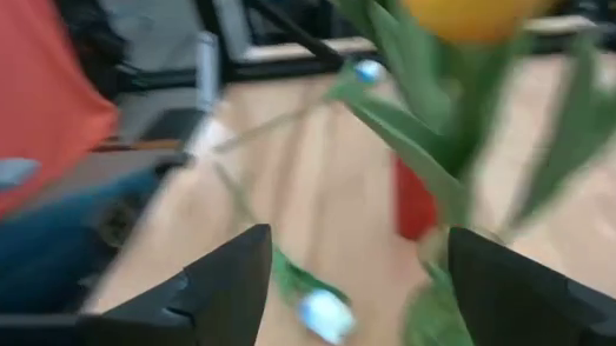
what is distance of the surface at (183, 228) to the camera
Answer in a sentence.
The estimated depth of the surface at (183, 228) from the camera is 46.0 centimetres.

How much further from the camera does the surface at (106, 145) appear to be than the surface at (223, 283)? Answer in a sentence.
Measured from the camera, the surface at (106, 145) sits behind the surface at (223, 283) by 228.3 centimetres.

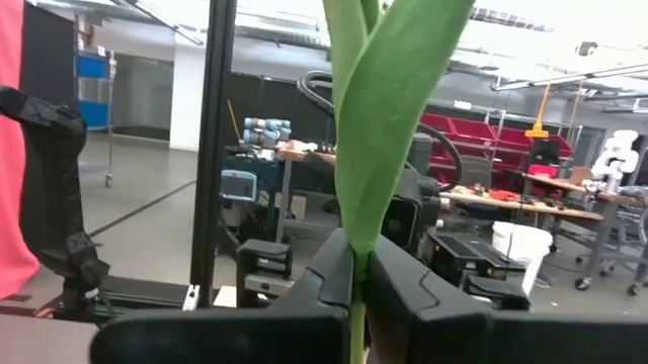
what is distance of the surface at (249, 100) to the camera
Answer in a sentence.
The estimated depth of the surface at (249, 100) from the camera is 420.2 centimetres.

How much further from the camera does the surface at (516, 77) appear to be than the surface at (522, 199)? Answer in a sentence.
Measured from the camera, the surface at (516, 77) sits behind the surface at (522, 199) by 105.1 centimetres.

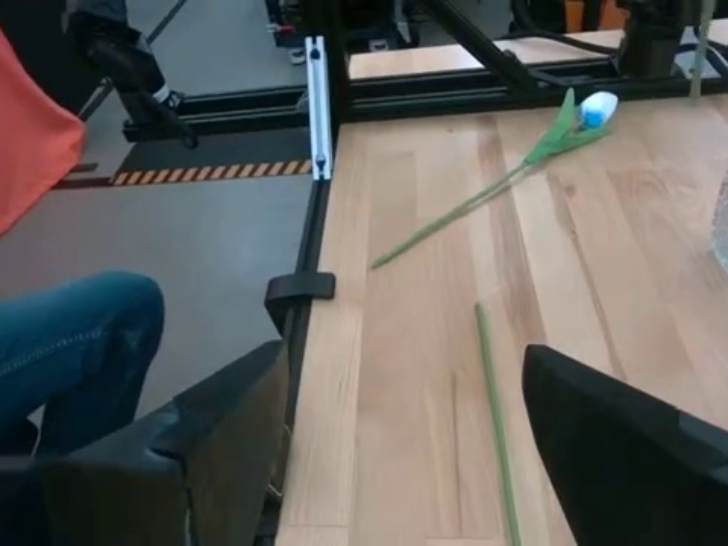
what is distance of the surface at (552, 222) to the camera
Answer in a sentence.
The estimated depth of the surface at (552, 222) from the camera is 44.3 centimetres.

How much further from the camera does the surface at (681, 305) appear to be than the surface at (631, 486)? Answer in a sentence.
Measured from the camera, the surface at (681, 305) sits behind the surface at (631, 486) by 29.9 centimetres.

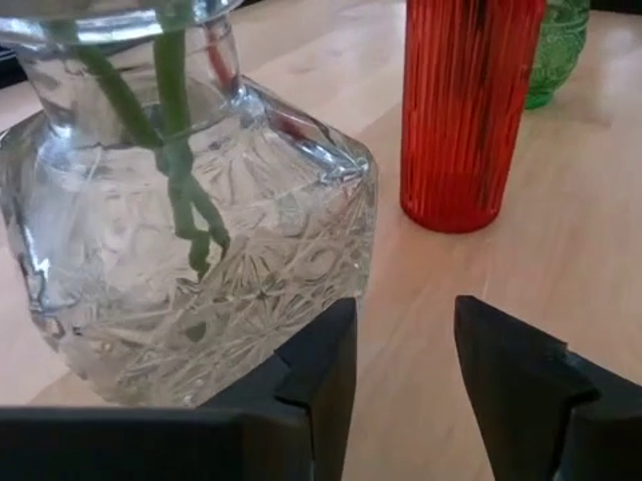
what is distance of the surface at (446, 195) to the camera
Answer in a sentence.
The estimated depth of the surface at (446, 195) from the camera is 20.3 centimetres.

How much further from the camera does the surface at (3, 250) appear to be than the surface at (438, 58)? Answer in a sentence.
Measured from the camera, the surface at (3, 250) sits behind the surface at (438, 58) by 5.7 centimetres.

